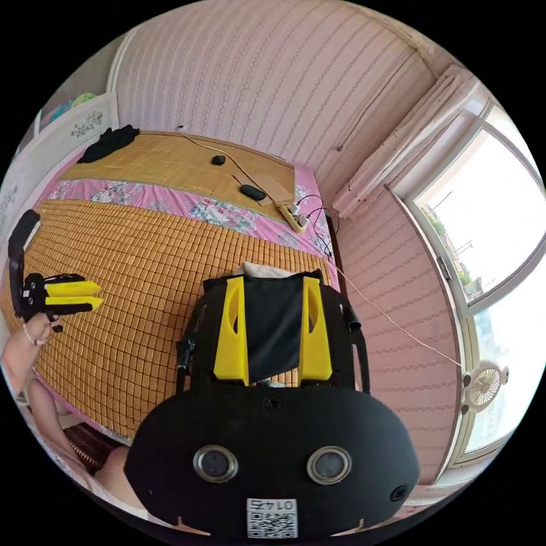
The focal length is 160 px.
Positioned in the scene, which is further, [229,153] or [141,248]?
[229,153]

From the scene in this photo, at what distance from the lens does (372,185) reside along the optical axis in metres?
1.095

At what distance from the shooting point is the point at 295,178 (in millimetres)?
1182

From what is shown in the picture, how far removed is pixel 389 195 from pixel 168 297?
5.353 feet

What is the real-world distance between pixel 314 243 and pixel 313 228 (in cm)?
12.1

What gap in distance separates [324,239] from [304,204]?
304mm

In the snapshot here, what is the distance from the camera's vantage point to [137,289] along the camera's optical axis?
40.5 centimetres

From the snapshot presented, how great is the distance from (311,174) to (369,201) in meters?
0.625

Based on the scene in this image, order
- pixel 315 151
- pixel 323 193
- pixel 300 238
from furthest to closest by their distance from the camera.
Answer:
pixel 323 193
pixel 315 151
pixel 300 238

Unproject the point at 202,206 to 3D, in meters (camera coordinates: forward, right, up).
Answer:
(0.664, -0.337, 0.344)

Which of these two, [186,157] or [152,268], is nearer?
[152,268]

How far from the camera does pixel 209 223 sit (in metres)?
0.633

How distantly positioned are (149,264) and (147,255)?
0.136 ft

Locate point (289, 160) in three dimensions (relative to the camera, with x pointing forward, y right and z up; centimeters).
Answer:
(131.5, 15.4, 116.6)

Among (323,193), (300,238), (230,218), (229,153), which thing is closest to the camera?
(230,218)

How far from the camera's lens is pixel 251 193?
81.6 centimetres

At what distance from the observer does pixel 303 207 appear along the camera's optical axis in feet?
3.219

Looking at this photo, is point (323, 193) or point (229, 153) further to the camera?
point (323, 193)

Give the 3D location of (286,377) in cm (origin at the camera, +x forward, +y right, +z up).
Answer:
(46.5, 4.2, -32.1)

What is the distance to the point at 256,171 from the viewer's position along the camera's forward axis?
3.285 ft

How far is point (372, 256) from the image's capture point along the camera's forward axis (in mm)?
1140

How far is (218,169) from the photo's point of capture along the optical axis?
850mm

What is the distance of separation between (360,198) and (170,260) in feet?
5.069
